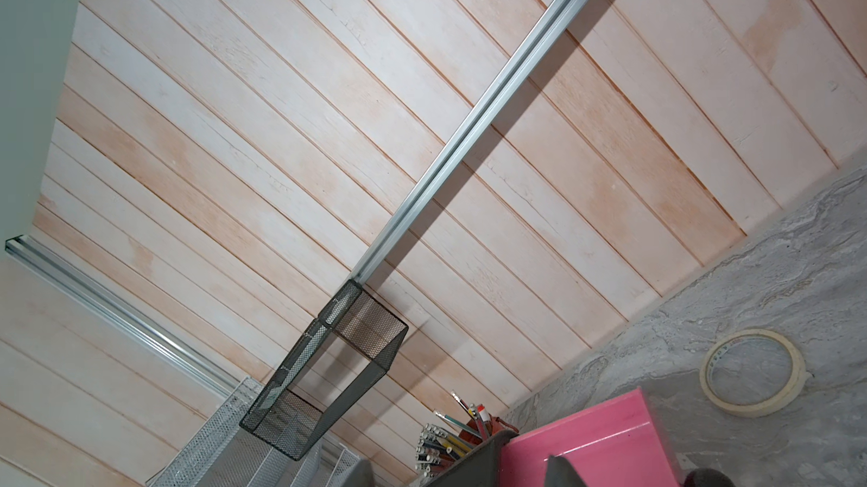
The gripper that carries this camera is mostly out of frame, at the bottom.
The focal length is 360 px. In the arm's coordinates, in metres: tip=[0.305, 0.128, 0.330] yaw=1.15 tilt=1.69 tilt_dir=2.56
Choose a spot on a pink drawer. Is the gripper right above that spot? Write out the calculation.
Pink drawer: at (612, 435)
Where the gripper would land: below the image
Error right in the image ≈ -0.026 m
Error up in the image ≈ 0.194 m
Image right, in the arm's axes = (cos(yaw), sin(yaw)) = (cos(1.15), sin(1.15)) = (0.408, 0.913)
Image up, in the arm's axes = (-sin(yaw), cos(yaw)) = (-0.913, 0.408)
Move = error right · image right + error up · image up = -0.026 · (0.408, 0.913) + 0.194 · (-0.913, 0.408) = (-0.188, 0.055) m
Goal = tip + move = (0.305, 0.128) + (-0.188, 0.055) = (0.117, 0.183) m
Length of the move = √((-0.188)² + 0.055²) = 0.196 m
Lined up (within 0.02 m)? 0.196 ≥ 0.02, so no
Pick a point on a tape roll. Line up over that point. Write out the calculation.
Tape roll: at (753, 372)
Where the gripper would land: below the image
Error right in the image ≈ 0.097 m
Error up in the image ≈ 0.268 m
Image right, in the arm's axes = (cos(yaw), sin(yaw)) = (cos(1.15), sin(1.15)) = (0.408, 0.913)
Image up, in the arm's axes = (-sin(yaw), cos(yaw)) = (-0.913, 0.408)
Move = error right · image right + error up · image up = 0.097 · (0.408, 0.913) + 0.268 · (-0.913, 0.408) = (-0.205, 0.198) m
Goal = tip + move = (0.305, 0.128) + (-0.205, 0.198) = (0.100, 0.326) m
Length of the move = √((-0.205)² + 0.198²) = 0.285 m
Already lined up (within 0.02 m)? 0.285 ≥ 0.02, so no
